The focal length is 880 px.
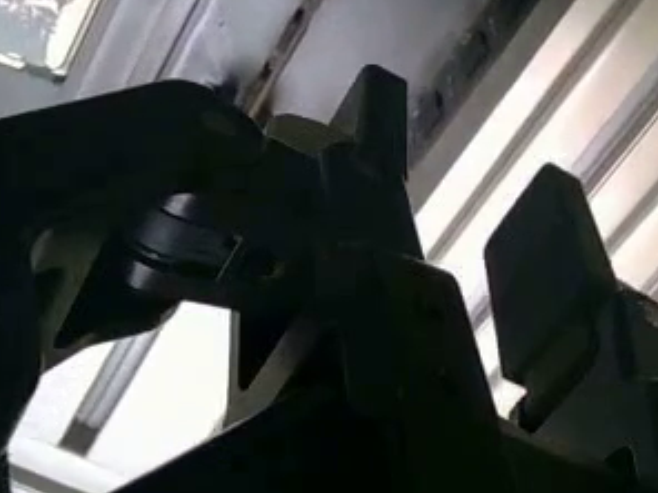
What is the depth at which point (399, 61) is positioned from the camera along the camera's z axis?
202 mm

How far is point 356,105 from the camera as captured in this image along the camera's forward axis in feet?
0.437

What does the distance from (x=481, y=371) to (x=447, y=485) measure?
17mm

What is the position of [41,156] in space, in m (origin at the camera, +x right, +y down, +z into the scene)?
(-0.029, -0.009, 0.092)

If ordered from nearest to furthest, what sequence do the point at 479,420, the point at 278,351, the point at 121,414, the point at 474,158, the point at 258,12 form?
the point at 479,420, the point at 278,351, the point at 258,12, the point at 474,158, the point at 121,414

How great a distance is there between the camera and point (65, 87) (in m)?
0.207

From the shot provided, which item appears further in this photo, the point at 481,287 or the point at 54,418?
the point at 54,418

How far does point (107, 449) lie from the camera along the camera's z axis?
29.4 centimetres

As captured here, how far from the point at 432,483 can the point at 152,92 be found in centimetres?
6.1

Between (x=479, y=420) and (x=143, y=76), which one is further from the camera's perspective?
(x=143, y=76)

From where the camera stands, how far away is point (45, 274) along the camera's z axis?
0.294 ft

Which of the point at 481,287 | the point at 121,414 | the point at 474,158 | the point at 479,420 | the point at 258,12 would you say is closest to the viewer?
the point at 479,420

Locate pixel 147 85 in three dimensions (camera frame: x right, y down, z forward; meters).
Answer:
(-0.022, -0.020, 0.108)

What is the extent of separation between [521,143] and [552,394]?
11.3cm

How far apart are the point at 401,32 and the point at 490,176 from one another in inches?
1.93

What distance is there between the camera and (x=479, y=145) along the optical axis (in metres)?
0.221

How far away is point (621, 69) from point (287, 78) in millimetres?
81

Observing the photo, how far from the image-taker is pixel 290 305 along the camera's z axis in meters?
0.108

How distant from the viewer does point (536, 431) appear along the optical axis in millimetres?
118

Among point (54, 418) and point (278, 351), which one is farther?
point (54, 418)

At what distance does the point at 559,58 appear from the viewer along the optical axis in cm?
20.7

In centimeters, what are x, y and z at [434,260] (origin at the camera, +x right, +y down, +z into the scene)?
(3.0, 0.4, 24.4)

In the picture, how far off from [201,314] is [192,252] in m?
0.159
